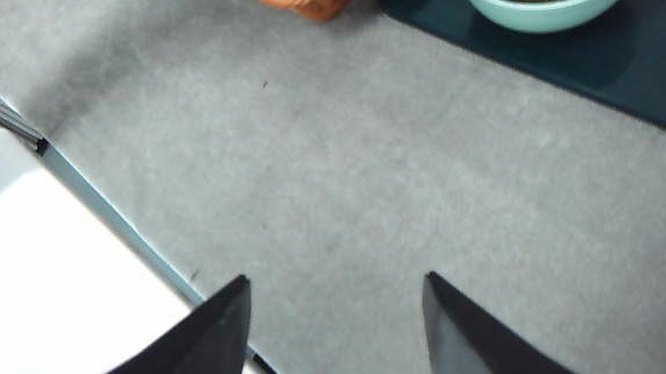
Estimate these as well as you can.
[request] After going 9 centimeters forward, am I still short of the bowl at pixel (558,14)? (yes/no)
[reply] Yes
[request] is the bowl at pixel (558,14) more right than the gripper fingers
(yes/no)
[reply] Yes
